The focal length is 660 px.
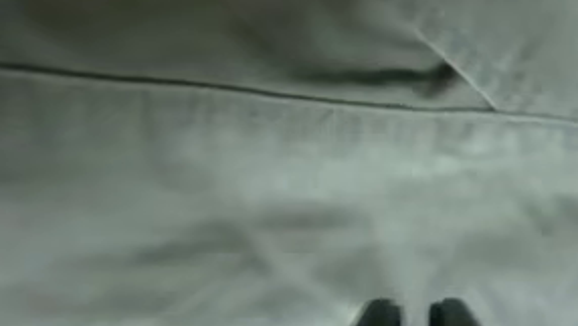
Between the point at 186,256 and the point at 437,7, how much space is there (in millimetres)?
85

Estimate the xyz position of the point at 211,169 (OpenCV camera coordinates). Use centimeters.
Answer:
(-1.7, 0.1, 15.6)

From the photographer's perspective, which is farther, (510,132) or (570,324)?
(570,324)

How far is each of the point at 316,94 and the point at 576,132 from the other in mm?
84

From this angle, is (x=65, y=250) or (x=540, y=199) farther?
(x=540, y=199)

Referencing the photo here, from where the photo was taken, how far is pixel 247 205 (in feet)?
0.536

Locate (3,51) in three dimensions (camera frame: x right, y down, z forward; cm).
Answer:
(-5.4, -2.2, 13.7)

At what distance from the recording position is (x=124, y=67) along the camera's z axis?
144mm

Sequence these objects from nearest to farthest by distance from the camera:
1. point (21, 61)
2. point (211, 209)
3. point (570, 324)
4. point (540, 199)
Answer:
point (21, 61)
point (211, 209)
point (540, 199)
point (570, 324)

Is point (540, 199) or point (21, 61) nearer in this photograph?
point (21, 61)

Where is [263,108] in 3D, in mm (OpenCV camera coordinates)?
(-5, -13, 153)

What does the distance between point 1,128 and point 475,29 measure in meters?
0.109

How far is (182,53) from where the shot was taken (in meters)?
0.146

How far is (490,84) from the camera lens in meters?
0.169

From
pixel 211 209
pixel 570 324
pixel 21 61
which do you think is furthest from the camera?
pixel 570 324

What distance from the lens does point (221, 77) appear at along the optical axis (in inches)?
5.90

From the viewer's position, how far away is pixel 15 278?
15.5 cm

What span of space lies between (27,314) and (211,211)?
0.044 meters

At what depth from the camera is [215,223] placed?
0.535 feet

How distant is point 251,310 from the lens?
0.174 metres

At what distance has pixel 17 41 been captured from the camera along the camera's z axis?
0.137m

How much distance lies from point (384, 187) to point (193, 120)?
5.3 centimetres
